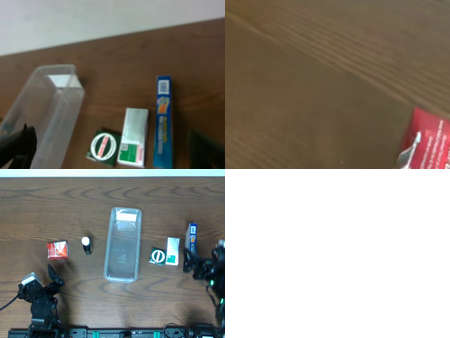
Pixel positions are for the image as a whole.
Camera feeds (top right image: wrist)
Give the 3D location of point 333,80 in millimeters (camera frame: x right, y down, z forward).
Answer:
(-3, -5, 359)

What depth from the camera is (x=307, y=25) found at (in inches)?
16.74

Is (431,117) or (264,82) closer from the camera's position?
(431,117)

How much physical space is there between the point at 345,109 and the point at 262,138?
7.8cm

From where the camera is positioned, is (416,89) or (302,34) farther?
(302,34)

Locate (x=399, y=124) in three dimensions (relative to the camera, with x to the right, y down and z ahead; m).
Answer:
(0.058, 0.036, 0.322)

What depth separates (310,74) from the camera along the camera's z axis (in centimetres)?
36.3

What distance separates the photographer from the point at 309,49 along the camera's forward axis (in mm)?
391

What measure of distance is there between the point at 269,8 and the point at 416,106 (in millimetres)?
226

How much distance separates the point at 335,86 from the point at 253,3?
0.584 feet

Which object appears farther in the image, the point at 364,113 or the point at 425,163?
the point at 364,113

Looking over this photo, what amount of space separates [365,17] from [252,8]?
141mm

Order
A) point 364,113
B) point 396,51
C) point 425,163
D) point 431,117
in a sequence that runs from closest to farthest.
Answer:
point 425,163
point 431,117
point 364,113
point 396,51

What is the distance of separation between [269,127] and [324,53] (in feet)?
0.373

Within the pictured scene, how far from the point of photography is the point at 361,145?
30.3 centimetres

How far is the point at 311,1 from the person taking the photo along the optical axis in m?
0.465

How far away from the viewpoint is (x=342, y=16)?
0.445 m

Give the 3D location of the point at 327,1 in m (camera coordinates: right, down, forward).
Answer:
(-0.012, -0.112, 0.469)

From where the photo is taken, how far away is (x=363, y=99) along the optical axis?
342mm

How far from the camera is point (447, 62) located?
394 mm

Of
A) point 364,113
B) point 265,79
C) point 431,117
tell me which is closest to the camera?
point 431,117

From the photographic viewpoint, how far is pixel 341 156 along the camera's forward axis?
294mm

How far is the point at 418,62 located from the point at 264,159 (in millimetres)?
196
